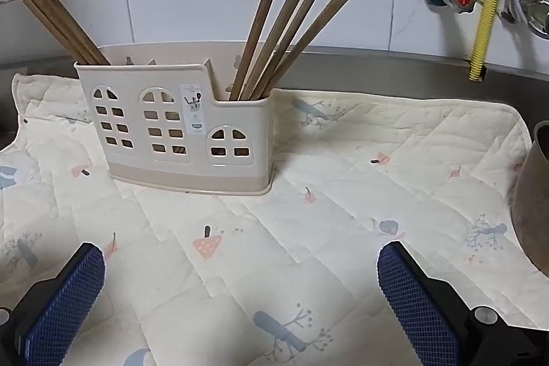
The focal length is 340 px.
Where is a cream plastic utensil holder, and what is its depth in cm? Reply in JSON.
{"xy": [163, 127], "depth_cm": 31.7}
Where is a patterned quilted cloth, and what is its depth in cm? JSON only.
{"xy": [240, 354], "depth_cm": 20.8}
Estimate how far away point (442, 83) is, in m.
0.362
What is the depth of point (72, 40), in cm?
27.5
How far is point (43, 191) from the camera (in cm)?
36.4
